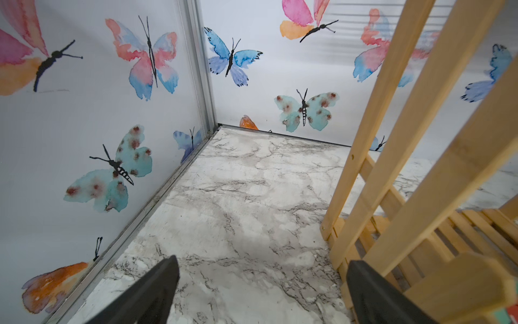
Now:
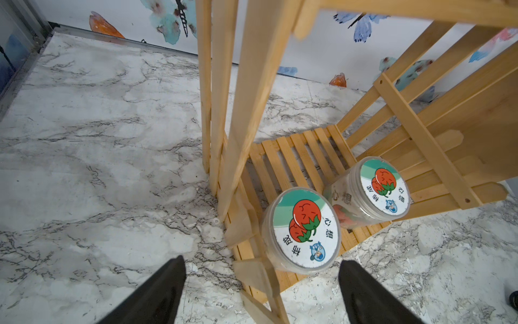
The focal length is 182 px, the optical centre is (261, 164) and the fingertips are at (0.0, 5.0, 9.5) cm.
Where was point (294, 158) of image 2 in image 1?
[442, 244]
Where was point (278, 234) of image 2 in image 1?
out of view
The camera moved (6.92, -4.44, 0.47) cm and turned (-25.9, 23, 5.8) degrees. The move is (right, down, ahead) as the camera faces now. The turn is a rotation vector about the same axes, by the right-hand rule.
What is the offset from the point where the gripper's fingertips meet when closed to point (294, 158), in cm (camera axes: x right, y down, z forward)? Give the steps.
Same point in image 1: (442, 244)
Lens distortion: small
Corrected for the turn = (442, 244) rotated by (25.9, -23, -5.8) degrees = (330, 138)
Disparity in x = 330 - 294 = 36 px
Pixels from centre = 330 - 261 = 69 px
Depth = (focal length · move right - pixels from centre · move ahead) / disparity = (182 · 6.92 - 69 · 0.47) / 36 = (1259.44 - 32.43) / 36 = 1227.01 / 36 = 34.1 cm
Right of the camera = (x - centre x) · depth / focal length = (294 - 261) · 34.1 / 182 = 6.2 cm
Down from the camera = (y - centre y) · depth / focal length = (158 - 164) · 34.1 / 182 = -1.1 cm
Offset = (right, down, depth) - fingertips = (6.2, -1.1, 34.1) - (0.0, 5.0, 9.5) = (6.2, -6.1, 24.6) cm
Between the fingers? no
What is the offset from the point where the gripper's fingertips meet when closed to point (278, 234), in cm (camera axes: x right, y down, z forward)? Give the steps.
Same point in image 1: out of view, so can't triangulate
Estimated depth ≈ 16.6 cm
Right of the camera ≈ 1.5 cm
Down from the camera ≈ 5.9 cm
Offset = (right, down, depth) - fingertips = (1.5, 5.9, 16.6) - (0.0, 5.0, 9.5) = (1.5, 0.9, 7.1) cm
Between the fingers? no
